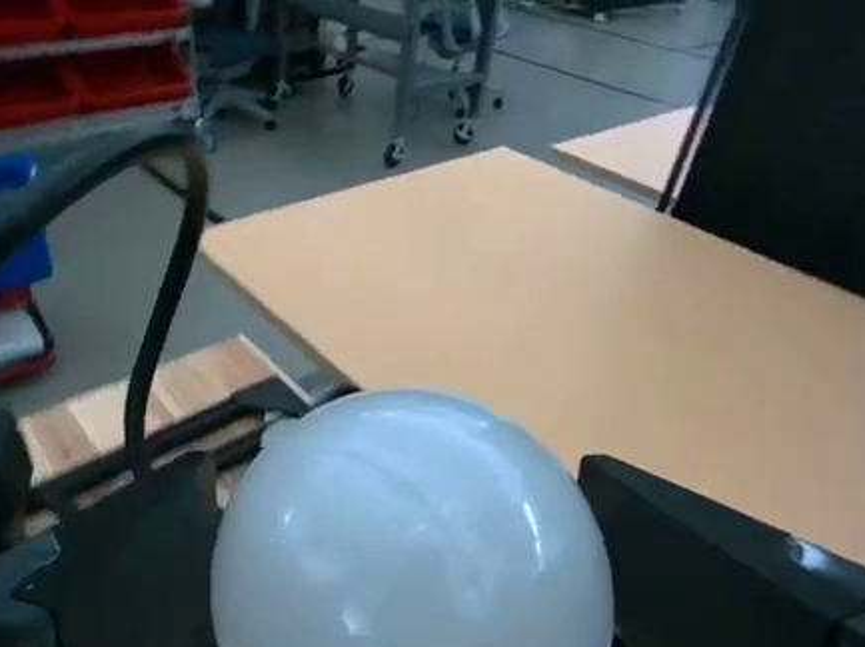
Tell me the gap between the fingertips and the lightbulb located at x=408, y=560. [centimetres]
Something like 3.0 centimetres.
